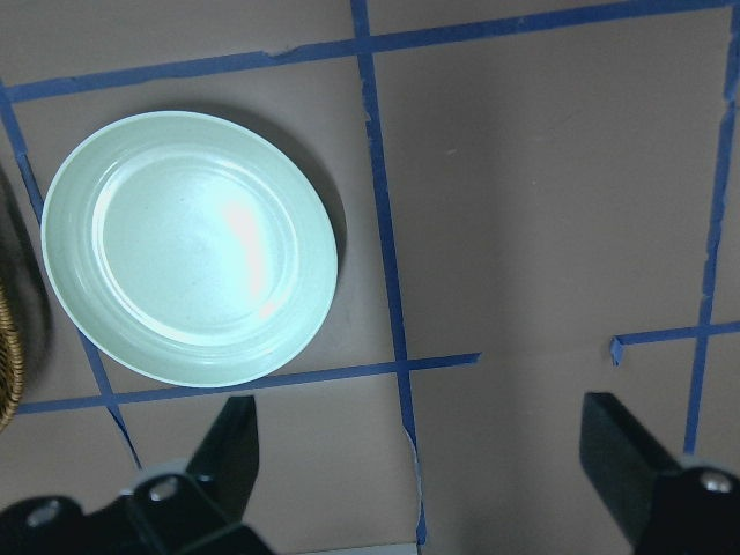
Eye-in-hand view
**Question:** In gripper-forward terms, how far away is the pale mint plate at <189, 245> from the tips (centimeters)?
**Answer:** 22.7 centimeters

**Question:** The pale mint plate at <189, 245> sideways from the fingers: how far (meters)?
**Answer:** Left 0.151 meters

